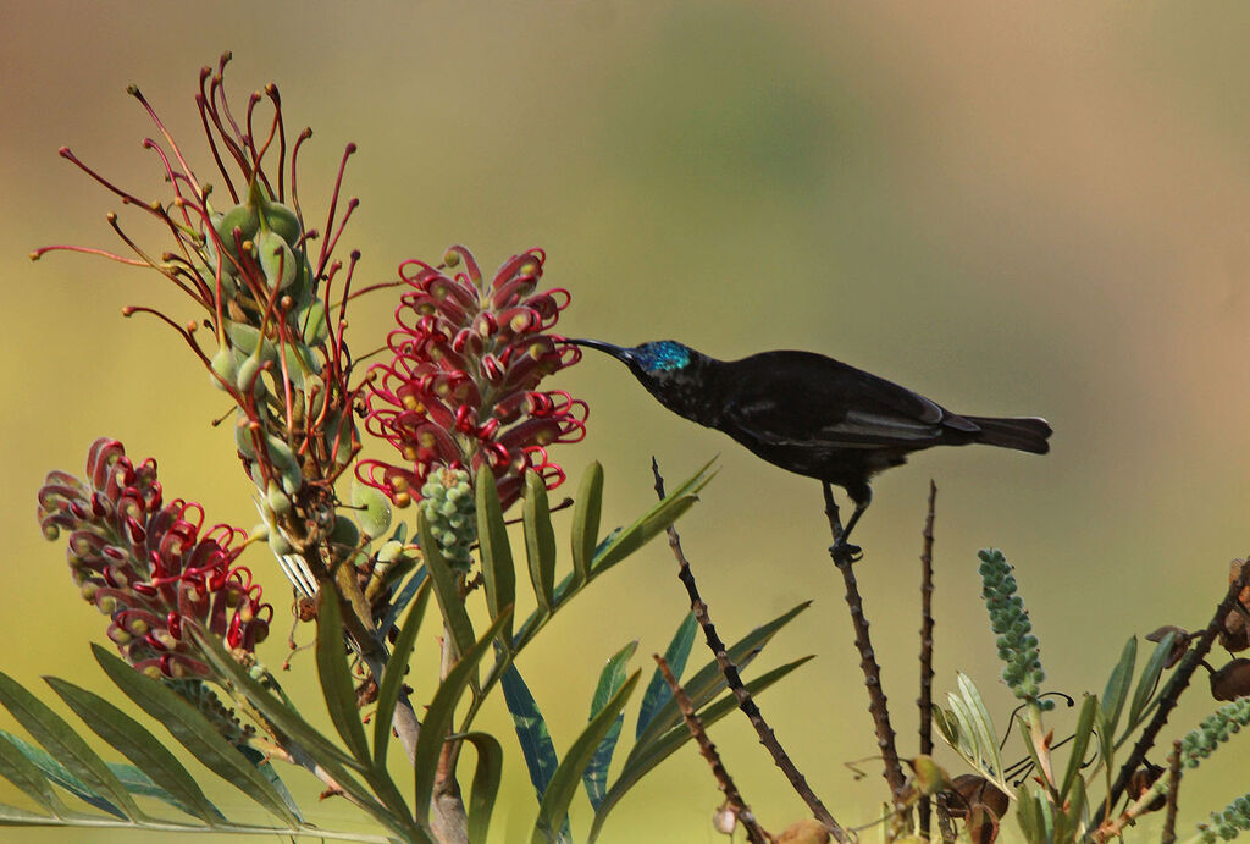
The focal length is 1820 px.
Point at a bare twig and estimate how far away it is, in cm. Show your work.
Position in the image: (867, 660)
Opposite edges: (824, 481), (901, 804)
Size in pixels = √((901 - 824)² + (804 - 481)²) = 332 px
Actual size ≈ 8.7 cm
Distance from the camera = focal length × actual size / size in pixels = 1820 × 8.7 / 332 = 47.7 cm
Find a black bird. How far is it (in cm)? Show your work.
Position in the image: (813, 412)
Opposite edges: (569, 340), (1045, 453)
Size in pixels = √((1045 - 569)² + (453 - 340)²) = 489 px
Actual size ≈ 16.5 cm
Distance from the camera = focal length × actual size / size in pixels = 1820 × 16.5 / 489 = 61.4 cm
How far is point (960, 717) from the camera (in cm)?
51.4
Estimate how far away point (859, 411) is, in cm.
60.3
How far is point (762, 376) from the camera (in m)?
0.625
